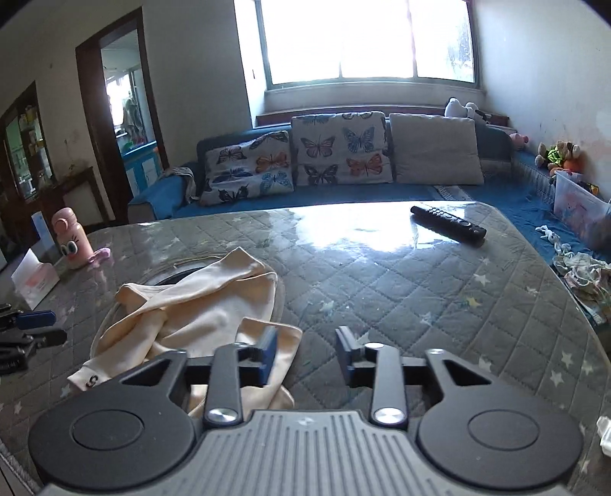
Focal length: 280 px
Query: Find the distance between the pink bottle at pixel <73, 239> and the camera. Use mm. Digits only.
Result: 525
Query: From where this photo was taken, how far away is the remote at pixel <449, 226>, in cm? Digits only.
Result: 49.2
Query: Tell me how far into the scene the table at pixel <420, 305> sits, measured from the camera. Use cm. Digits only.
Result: 34.9
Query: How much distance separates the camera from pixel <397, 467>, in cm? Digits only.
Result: 4.0
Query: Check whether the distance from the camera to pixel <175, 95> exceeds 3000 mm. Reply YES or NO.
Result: NO
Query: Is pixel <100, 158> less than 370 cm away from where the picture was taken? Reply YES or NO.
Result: YES
